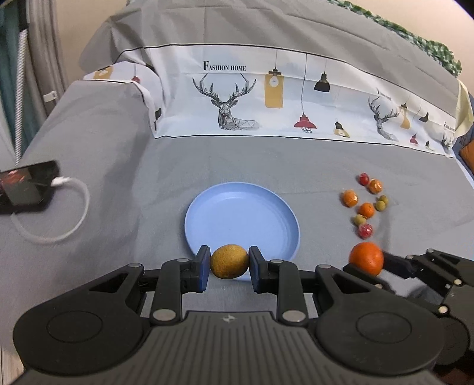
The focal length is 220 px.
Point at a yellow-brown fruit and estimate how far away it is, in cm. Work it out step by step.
Location: (229, 261)
Edge pixels: (229, 244), (229, 279)
Size in the image = 279 - 244 = 35 px
Real size: about 2.1 cm
Distance from the camera = focal length * real size / size in the image = 220 * 2.1 / 35 = 13.2 cm
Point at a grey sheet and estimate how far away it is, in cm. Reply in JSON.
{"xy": [124, 189], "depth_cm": 34.5}
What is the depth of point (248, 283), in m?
0.326
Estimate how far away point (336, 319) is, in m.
0.054
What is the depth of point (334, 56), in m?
0.553
